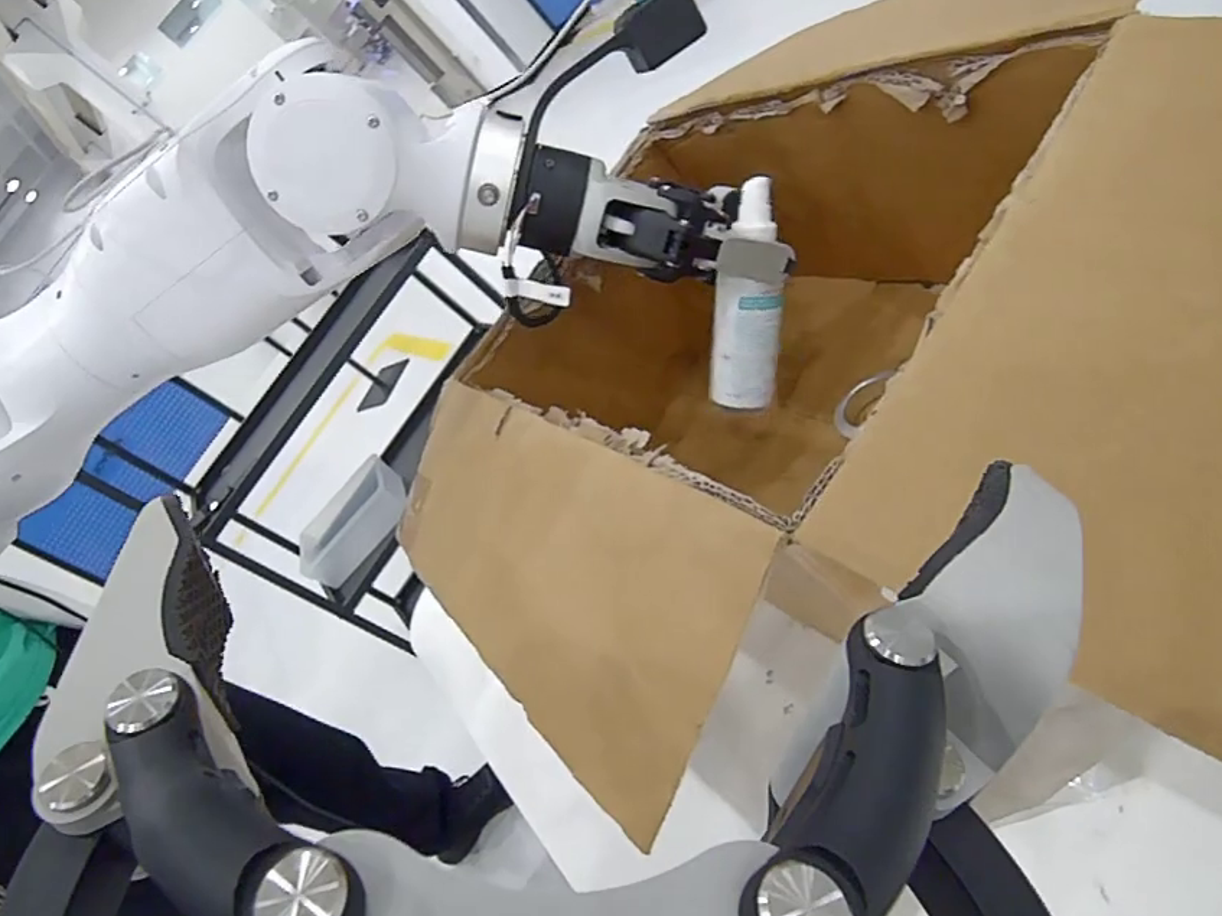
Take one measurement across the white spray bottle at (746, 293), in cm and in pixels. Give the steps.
Real span ≈ 4.0 cm
Endpoints: (714, 290), (784, 298)
Span in pixels = √((784 − 714)² + (298 − 290)²) = 70 px
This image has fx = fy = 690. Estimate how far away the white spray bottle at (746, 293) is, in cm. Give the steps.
Depth = focal length × real span ÷ span in pixels = 690 × 4.0 ÷ 70 = 39.4 cm
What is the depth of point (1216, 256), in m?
0.18
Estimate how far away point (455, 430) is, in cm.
44.1
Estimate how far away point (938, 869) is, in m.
0.08
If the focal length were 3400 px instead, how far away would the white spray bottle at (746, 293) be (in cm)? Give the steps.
Depth = focal length × real span ÷ span in pixels = 3400 × 4.0 ÷ 70 = 194.3 cm
